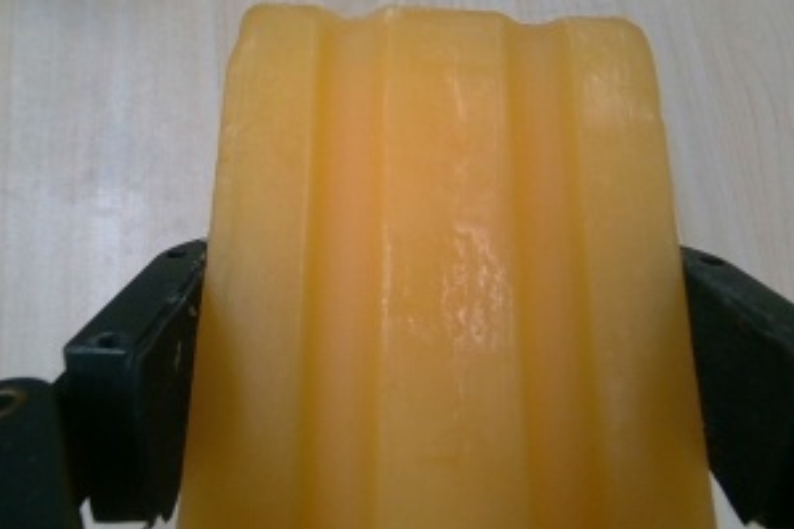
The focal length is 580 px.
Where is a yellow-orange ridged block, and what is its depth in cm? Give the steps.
Location: (444, 394)
Endpoints: (208, 276), (678, 276)
Size in the image = 678 - 208 = 470 px
Real size: about 6.4 cm
Depth = focal length * real size / size in the image = 580 * 6.4 / 470 = 7.9 cm
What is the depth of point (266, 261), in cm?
7.8
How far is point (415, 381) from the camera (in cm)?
7.4
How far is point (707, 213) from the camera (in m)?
0.24
